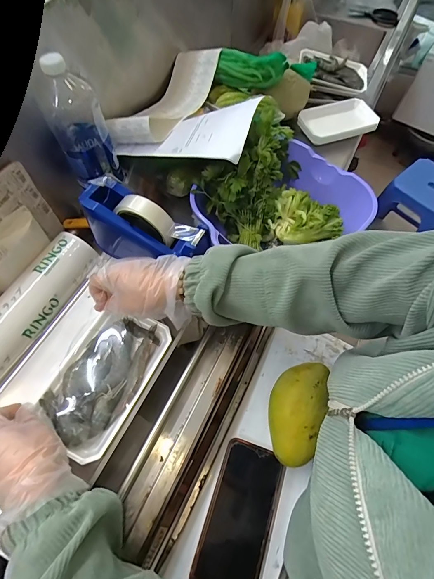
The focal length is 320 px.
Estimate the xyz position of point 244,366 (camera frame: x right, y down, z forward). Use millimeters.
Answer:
(42, 120, 488)

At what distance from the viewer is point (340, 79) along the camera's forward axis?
2.904ft

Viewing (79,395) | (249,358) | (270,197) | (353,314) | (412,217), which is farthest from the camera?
(412,217)

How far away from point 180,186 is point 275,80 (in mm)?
368

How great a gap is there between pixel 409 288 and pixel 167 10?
148.1 cm

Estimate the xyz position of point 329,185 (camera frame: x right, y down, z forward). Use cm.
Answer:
(23.9, -22.1, 67.2)

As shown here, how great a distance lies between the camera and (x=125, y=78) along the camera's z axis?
668 millimetres

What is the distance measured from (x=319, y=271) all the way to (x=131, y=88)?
0.628m

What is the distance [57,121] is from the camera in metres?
0.483

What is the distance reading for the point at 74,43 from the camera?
53.4 cm

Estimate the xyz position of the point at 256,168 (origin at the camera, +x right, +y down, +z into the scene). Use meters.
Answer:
(0.076, -0.231, 0.603)

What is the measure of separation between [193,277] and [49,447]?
23.1 cm

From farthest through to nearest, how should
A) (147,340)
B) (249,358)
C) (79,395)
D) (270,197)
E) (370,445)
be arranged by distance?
1. (270,197)
2. (249,358)
3. (147,340)
4. (79,395)
5. (370,445)

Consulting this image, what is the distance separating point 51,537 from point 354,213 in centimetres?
72.6

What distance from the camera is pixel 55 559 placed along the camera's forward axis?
243mm

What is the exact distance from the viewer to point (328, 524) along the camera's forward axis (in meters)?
0.234

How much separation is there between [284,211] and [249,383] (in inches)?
14.39

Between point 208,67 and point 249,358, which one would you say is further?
point 208,67

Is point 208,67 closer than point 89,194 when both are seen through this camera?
No

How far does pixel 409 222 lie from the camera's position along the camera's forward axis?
1.693m

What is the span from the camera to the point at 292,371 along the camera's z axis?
433 mm

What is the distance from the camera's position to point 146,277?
38.9 cm
